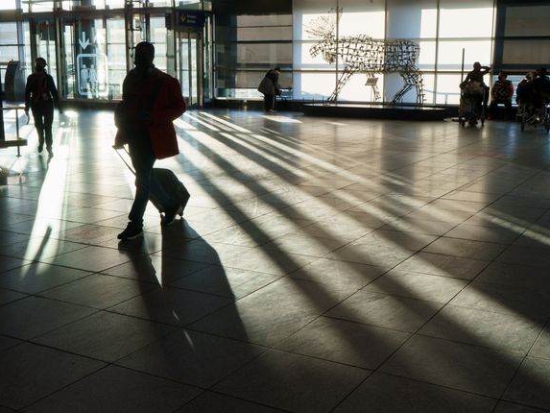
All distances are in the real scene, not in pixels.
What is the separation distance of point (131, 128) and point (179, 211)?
1198 millimetres

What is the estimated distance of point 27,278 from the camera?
16.6 ft

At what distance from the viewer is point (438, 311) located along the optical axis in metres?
4.35

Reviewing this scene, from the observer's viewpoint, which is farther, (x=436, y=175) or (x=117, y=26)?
(x=117, y=26)

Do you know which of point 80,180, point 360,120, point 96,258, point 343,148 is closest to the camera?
point 96,258

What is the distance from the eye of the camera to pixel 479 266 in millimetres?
5375

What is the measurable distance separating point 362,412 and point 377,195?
5.56 m

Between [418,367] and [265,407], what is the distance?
865mm

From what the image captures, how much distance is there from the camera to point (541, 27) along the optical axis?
21.5 metres

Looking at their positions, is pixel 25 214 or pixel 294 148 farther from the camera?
pixel 294 148

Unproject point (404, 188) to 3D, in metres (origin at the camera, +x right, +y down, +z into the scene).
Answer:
(1.65, -0.23, 8.90)

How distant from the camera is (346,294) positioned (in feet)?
15.5

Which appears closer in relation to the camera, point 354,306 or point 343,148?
point 354,306

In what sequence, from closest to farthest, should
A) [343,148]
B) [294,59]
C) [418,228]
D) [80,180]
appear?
[418,228] < [80,180] < [343,148] < [294,59]

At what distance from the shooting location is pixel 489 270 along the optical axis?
5257mm

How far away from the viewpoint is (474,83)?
18.1 metres

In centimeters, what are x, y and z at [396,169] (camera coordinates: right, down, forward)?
(184, -56, 1059)

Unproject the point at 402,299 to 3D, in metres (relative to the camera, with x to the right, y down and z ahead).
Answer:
(0.84, 0.61, 4.60)

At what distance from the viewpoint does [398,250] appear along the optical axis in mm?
5874

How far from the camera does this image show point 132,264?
5.43 meters

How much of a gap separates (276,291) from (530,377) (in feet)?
6.12

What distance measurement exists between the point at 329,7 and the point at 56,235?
20.0 m

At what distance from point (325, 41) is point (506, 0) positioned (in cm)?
593
